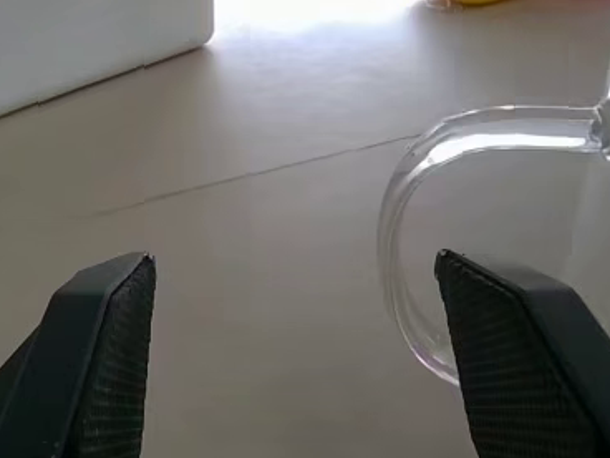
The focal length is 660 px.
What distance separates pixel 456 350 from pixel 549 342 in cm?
3.1

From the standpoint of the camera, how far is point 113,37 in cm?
38.0

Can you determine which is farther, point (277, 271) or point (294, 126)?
point (294, 126)

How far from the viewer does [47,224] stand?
261 millimetres

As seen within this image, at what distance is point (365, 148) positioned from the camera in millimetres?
306

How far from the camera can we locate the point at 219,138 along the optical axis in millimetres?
324

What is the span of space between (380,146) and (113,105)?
162 mm

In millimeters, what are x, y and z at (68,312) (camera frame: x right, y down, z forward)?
(-27, 9, 71)

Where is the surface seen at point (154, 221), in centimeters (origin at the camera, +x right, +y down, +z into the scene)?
(-6.1, -0.3, 26.0)

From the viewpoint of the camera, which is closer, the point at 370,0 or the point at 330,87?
the point at 330,87

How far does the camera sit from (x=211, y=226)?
25.4cm

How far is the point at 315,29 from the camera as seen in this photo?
470 mm

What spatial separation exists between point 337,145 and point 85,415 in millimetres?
258

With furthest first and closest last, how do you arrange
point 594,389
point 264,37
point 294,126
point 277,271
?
point 264,37, point 294,126, point 277,271, point 594,389

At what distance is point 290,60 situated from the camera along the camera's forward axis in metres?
0.417

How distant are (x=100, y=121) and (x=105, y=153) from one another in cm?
4.3

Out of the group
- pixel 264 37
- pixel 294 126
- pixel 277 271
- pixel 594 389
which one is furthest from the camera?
pixel 264 37

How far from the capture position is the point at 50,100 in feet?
1.239

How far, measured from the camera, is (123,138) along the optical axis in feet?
1.083

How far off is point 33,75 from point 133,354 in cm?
31.7

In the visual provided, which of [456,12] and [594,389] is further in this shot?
[456,12]

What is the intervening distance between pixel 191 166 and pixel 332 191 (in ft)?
0.229

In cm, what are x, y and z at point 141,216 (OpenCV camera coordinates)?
(-6.7, -0.5, 26.3)
